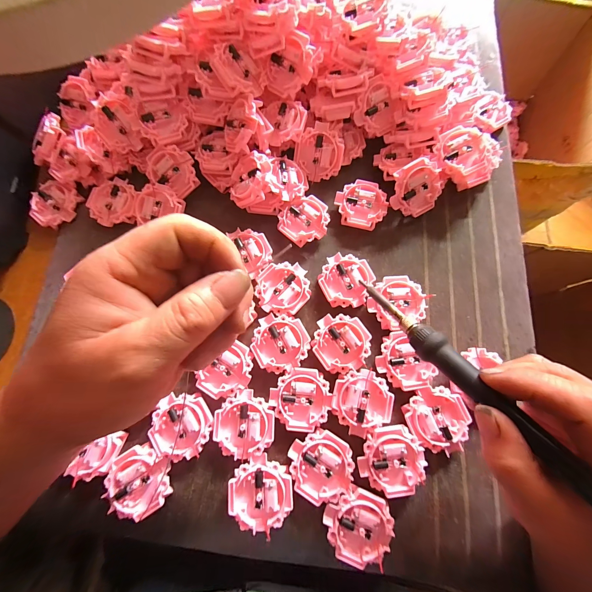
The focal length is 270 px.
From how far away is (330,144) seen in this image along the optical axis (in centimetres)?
27.9

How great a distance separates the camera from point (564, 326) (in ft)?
2.089

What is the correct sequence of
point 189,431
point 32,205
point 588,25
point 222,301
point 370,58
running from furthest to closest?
point 588,25 → point 32,205 → point 370,58 → point 189,431 → point 222,301

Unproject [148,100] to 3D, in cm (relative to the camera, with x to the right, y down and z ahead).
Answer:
(-14.7, -19.5, 26.5)

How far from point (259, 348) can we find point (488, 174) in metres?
0.300

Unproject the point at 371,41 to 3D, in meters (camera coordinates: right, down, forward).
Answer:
(0.074, -0.249, 0.260)

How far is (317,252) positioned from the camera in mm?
285

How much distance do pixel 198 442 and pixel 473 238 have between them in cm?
33.6

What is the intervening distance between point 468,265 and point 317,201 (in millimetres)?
172

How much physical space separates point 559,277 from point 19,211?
1.008 meters

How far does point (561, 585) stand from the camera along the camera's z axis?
212mm

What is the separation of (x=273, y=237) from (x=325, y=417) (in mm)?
189

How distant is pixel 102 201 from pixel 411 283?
338 millimetres

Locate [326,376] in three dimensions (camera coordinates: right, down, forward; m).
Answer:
(0.029, 0.076, 0.250)

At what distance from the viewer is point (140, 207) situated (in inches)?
11.11

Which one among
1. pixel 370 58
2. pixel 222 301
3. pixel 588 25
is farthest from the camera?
pixel 588 25

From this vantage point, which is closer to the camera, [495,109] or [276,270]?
[276,270]

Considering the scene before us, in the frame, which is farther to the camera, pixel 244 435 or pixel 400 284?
pixel 400 284

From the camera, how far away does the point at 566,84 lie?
0.660 m

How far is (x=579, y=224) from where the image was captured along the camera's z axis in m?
0.985

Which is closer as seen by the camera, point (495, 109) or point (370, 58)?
point (370, 58)

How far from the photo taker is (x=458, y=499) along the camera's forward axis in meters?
0.227

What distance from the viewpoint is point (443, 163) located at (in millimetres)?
272
